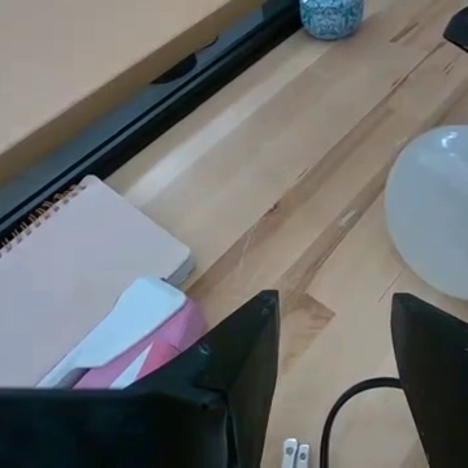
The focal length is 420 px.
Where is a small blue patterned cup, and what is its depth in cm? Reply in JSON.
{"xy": [326, 25], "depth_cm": 41.0}
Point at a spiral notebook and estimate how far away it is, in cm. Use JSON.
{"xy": [5, 320], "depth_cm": 26.9}
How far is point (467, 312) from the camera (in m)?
0.240
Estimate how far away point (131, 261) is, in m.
0.281
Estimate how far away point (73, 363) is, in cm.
22.2
